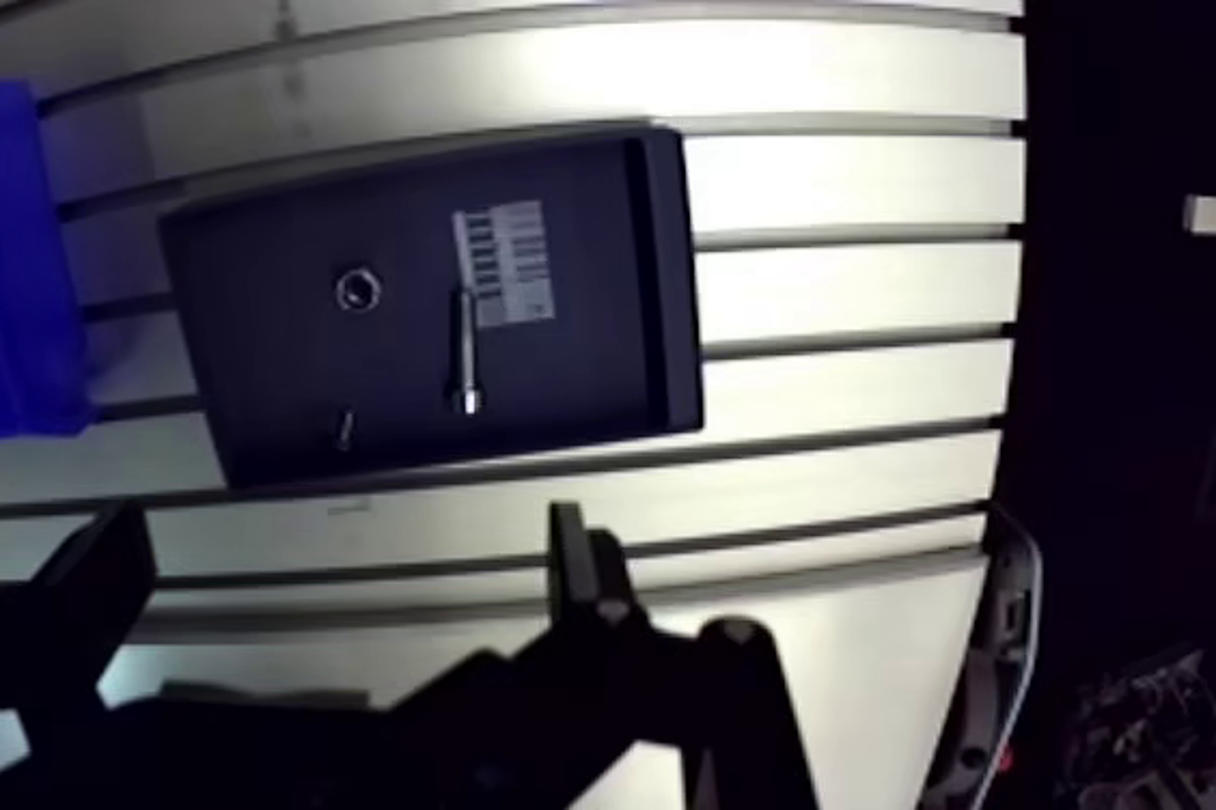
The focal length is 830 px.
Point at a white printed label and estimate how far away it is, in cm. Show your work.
Pixel: (496, 231)
Endpoints: (496, 204), (513, 322)
Apparent span = √((513 − 496)² + (322 − 204)²) = 119 px
True span ≈ 5.0 cm
Distance = focal length × true span ÷ apparent span = 830 × 5.0 ÷ 119 = 34.9 cm
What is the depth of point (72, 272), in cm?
34.4
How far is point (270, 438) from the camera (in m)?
0.37
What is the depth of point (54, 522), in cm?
40.1
